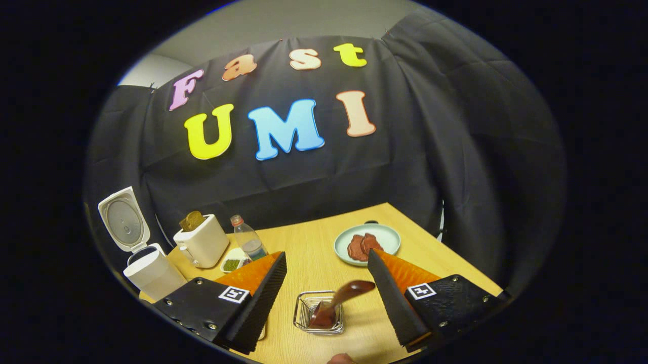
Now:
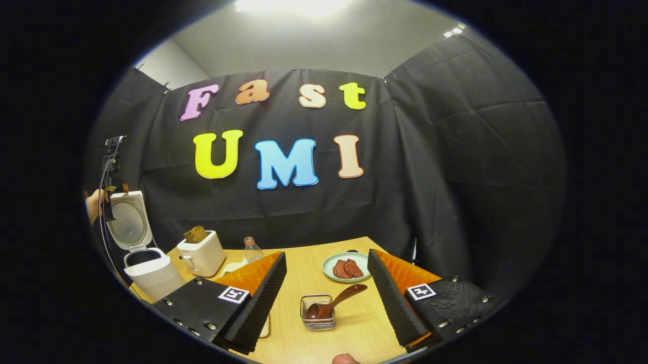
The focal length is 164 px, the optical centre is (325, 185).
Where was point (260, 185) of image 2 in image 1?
[259, 155]
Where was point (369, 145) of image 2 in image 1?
[378, 101]
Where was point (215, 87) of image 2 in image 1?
[199, 72]
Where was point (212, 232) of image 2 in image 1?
[210, 216]
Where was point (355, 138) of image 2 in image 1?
[361, 94]
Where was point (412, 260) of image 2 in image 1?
[439, 230]
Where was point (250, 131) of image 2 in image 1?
[242, 102]
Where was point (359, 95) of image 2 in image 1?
[357, 53]
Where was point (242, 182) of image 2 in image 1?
[239, 156]
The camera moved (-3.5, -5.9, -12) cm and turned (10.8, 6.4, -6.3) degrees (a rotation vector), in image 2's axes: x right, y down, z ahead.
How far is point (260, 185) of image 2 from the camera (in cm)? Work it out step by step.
In image 1: (259, 155)
Lens distortion: too large to triangulate
Depth ≈ 82.5 cm
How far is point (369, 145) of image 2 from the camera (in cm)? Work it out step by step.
In image 1: (378, 101)
Lens distortion: too large to triangulate
Depth ≈ 98.6 cm
